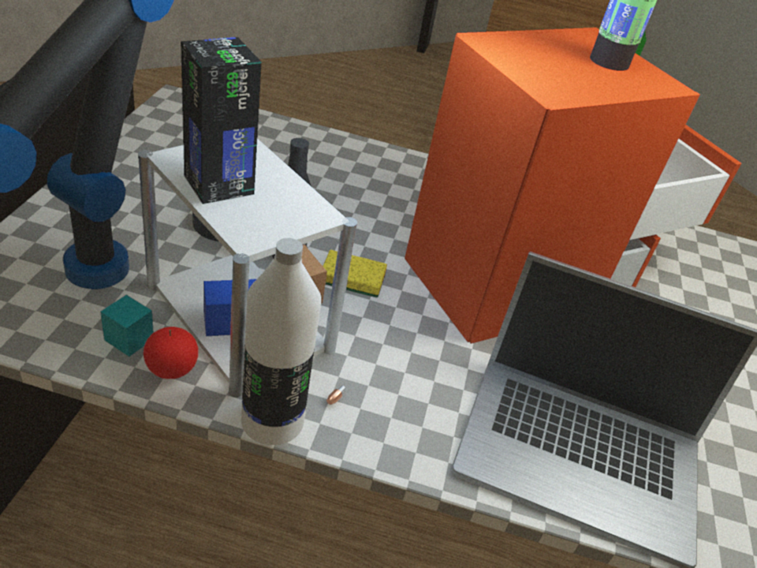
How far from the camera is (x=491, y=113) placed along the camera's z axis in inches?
39.70

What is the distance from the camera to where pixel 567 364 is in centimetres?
108.9

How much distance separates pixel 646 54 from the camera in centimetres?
380.5

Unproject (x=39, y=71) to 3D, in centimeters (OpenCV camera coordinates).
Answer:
(-40.7, -25.5, 85.3)

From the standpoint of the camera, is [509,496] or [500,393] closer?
[509,496]

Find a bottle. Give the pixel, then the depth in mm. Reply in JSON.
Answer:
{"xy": [279, 347], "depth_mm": 844}

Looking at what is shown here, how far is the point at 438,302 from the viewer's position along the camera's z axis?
48.82 inches

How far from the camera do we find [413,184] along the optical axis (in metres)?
1.522

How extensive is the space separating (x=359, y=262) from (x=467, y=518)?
0.487 metres

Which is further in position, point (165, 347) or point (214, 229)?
point (165, 347)

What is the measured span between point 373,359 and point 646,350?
1.335 ft

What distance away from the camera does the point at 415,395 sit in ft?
3.527

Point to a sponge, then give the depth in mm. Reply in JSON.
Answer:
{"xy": [359, 274], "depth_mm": 1230}

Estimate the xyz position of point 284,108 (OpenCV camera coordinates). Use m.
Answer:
(-0.448, -0.835, 3.388)

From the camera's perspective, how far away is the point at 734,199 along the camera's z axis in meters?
3.401

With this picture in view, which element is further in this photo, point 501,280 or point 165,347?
point 501,280

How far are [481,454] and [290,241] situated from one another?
0.421 meters

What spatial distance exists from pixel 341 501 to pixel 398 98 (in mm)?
2373

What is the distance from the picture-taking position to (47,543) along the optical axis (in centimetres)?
164.3
